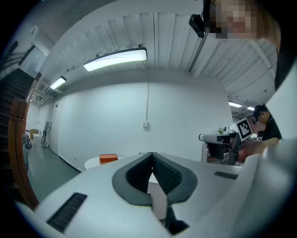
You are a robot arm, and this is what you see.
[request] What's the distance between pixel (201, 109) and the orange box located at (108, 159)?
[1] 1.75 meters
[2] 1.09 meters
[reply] 1
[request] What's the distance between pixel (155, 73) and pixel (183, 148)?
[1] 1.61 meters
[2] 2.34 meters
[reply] 1
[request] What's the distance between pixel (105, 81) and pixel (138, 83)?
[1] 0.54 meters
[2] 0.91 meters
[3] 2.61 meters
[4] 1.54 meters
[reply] 2
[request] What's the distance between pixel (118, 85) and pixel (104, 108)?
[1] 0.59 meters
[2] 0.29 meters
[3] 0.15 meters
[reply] 1
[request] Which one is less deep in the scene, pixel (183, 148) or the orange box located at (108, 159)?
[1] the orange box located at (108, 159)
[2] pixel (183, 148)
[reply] 1
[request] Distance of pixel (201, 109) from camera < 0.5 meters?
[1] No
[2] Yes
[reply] 1
